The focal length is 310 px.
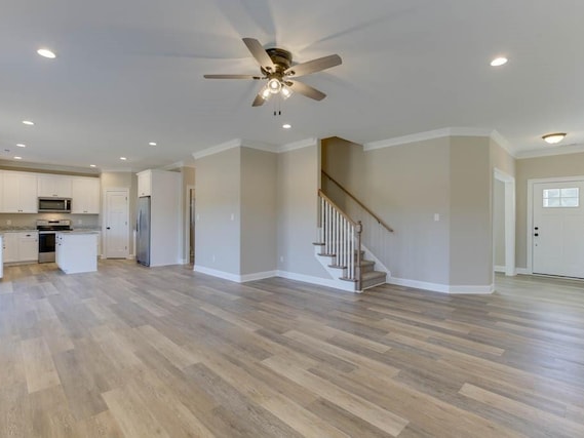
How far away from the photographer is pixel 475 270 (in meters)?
5.01

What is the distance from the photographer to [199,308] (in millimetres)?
4118

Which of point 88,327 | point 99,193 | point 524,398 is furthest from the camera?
point 99,193

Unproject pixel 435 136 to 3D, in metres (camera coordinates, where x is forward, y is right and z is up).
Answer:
(5.14, 2.39, 1.37)

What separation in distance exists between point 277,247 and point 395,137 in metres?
3.11

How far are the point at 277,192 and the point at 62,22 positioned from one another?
4468mm

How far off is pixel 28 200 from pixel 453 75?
9885 mm

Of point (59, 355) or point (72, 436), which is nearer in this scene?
point (72, 436)

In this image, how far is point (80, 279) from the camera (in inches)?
232

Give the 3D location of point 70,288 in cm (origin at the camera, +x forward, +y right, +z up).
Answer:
(515, -378, -119)

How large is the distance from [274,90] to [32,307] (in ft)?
14.2

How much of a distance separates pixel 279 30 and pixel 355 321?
309 centimetres

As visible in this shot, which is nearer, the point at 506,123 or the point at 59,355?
the point at 59,355

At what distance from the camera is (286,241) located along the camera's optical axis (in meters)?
6.23

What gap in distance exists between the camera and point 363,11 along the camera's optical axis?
7.08 feet

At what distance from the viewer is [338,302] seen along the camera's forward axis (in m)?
4.48

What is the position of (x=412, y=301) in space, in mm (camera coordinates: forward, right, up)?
(4559, 1778, -1217)

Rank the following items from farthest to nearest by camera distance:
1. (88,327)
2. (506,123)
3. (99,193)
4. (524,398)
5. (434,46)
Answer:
(99,193)
(506,123)
(88,327)
(434,46)
(524,398)

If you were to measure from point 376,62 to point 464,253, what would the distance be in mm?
3596

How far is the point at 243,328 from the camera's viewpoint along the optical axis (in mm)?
3390

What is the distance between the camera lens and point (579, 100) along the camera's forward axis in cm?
373

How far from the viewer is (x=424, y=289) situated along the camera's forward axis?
5.27 m

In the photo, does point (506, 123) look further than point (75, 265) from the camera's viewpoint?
No
